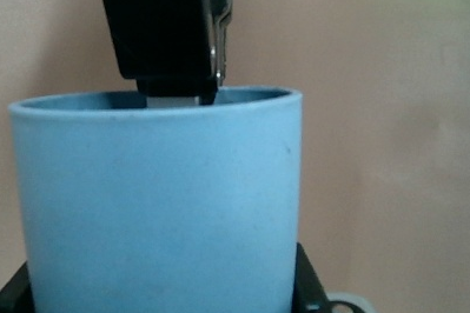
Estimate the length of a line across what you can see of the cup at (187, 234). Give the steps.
True span ≈ 6.3 cm
Edge pixels: (24, 234), (296, 234)
Apparent span = 296 − 24 = 272 px
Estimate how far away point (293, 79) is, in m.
0.511
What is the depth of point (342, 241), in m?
0.505
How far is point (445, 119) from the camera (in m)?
0.580
